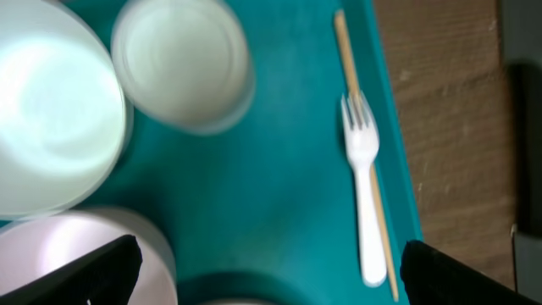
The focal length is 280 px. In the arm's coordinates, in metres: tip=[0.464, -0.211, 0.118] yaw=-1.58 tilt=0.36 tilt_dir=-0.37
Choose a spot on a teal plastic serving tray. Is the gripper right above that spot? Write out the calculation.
Teal plastic serving tray: pixel (243, 191)
Going straight down, the gripper lands at: (250, 178)
Offset right in the image ≈ -0.006 m
Offset up in the image ≈ -0.011 m
Image right, in the arm's axes = (cos(yaw), sin(yaw)) = (cos(-1.58), sin(-1.58)) = (-0.009, -1.000)
Image up, in the arm's axes = (-sin(yaw), cos(yaw)) = (1.000, -0.009)
Move = offset right · image right + offset up · image up = -0.006 · (-0.009, -1.000) + (-0.011) · (1.000, -0.009) = (-0.011, 0.006) m
Target = tip + move = (0.464, -0.211) + (-0.011, 0.006) = (0.453, -0.205) m
Distance to move = √((-0.011)² + 0.006²) = 0.013 m
Lined up (within 0.02 m)? 0.013 < 0.02, so yes
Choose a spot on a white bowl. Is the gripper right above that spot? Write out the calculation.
White bowl: pixel (44, 242)
Going straight down, the gripper lands at: (250, 178)
Offset right in the image ≈ -0.144 m
Offset up in the image ≈ -0.040 m
Image right, in the arm's axes = (cos(yaw), sin(yaw)) = (cos(-1.58), sin(-1.58)) = (-0.009, -1.000)
Image up, in the arm's axes = (-sin(yaw), cos(yaw)) = (1.000, -0.009)
Move = offset right · image right + offset up · image up = -0.144 · (-0.009, -1.000) + (-0.040) · (1.000, -0.009) = (-0.039, 0.144) m
Target = tip + move = (0.464, -0.211) + (-0.039, 0.144) = (0.425, -0.067) m
Distance to move = √((-0.039)² + 0.144²) = 0.149 m
Lined up (within 0.02 m)? 0.149 ≥ 0.02, so no
